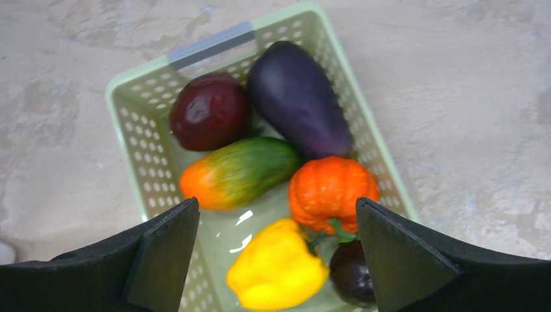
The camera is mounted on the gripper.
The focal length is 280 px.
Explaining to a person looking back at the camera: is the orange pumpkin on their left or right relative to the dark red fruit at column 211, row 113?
left

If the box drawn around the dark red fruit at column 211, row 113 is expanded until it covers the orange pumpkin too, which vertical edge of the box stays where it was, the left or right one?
left

